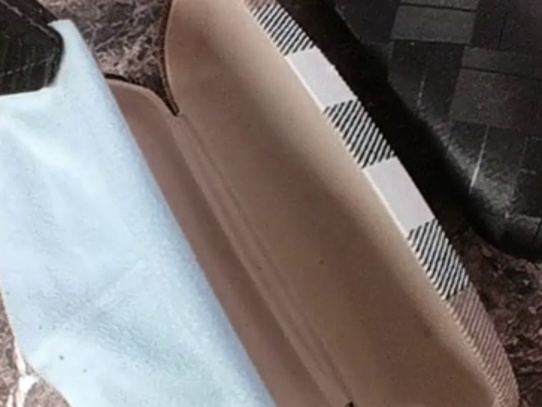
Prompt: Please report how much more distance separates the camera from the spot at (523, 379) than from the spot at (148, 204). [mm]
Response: around 28 mm

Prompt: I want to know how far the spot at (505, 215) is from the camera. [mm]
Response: around 118 mm

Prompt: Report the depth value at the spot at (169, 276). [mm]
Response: around 108 mm

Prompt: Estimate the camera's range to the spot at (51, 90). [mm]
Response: around 115 mm

